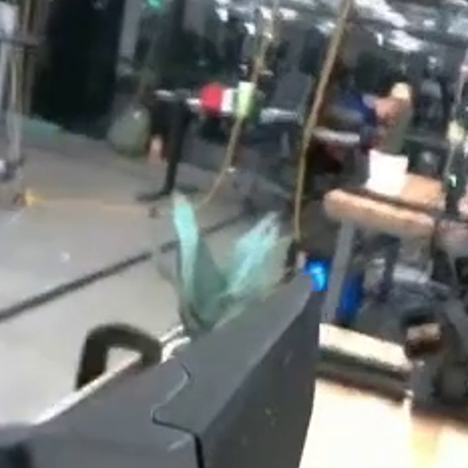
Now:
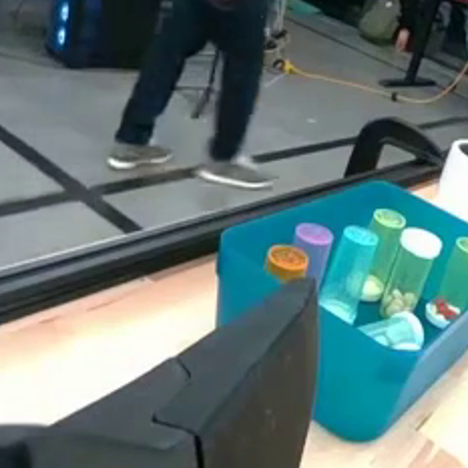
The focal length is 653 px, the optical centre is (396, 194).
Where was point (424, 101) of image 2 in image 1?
[188, 210]
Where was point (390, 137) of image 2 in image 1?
[116, 343]
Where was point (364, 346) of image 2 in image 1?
out of view
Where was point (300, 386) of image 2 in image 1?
on the gripper
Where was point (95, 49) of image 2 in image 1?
out of view
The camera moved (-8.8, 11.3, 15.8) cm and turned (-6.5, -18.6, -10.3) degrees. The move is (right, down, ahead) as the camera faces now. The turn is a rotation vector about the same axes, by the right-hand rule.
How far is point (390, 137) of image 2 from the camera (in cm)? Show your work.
Match in image 1: (116, 343)
Lens distortion: small
Corrected for the turn = (116, 343) rotated by (6.5, 18.6, 10.3) degrees = (332, 228)
Shift in y = 228 - 137 = 91 px
Pixels from centre = 228 - 194 = 34 px
Depth = (focal length * move down - pixels from centre * move ahead) / shift = (653 * 11.3 - 34 * 15.8) / 91 = (7378.9 - 537.2) / 91 = 6841.7 / 91 = 75.2 cm
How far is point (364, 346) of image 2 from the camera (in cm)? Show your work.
Match in image 1: out of view, so can't triangulate
Estimated depth ≈ 30.6 cm
